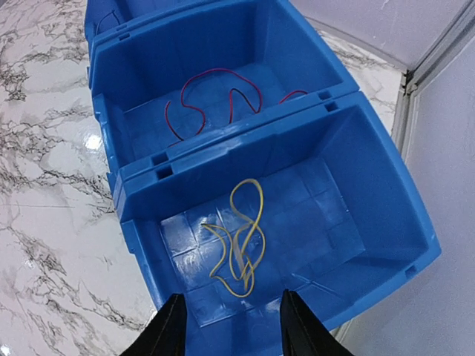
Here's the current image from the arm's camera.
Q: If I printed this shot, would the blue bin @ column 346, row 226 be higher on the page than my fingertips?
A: Yes
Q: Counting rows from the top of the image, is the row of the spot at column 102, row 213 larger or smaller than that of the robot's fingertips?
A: Smaller
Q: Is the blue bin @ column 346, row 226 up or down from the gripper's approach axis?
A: Down
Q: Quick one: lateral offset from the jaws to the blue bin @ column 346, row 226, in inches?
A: 5.1 in right
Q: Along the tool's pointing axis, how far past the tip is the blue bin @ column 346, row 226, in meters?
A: About 0.151 m
